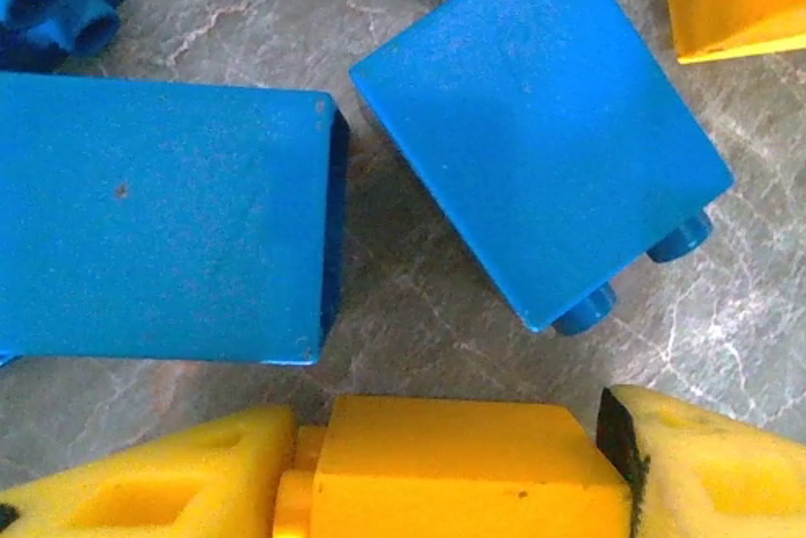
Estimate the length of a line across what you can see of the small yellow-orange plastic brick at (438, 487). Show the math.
Real span ~ 3.6 cm
Edge pixels: (311, 487), (628, 487)
Span in pixels = 628 - 311 = 317 px
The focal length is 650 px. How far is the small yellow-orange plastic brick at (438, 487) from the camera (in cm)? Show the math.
Distance from the camera = focal length * real span / span in pixels = 650 * 3.6 / 317 = 7.4 cm
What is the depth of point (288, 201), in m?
0.07
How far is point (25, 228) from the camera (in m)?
0.07
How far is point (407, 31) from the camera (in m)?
0.07
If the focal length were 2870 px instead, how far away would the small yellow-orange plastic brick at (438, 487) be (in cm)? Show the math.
Distance from the camera = focal length * real span / span in pixels = 2870 * 3.6 / 317 = 32.6 cm
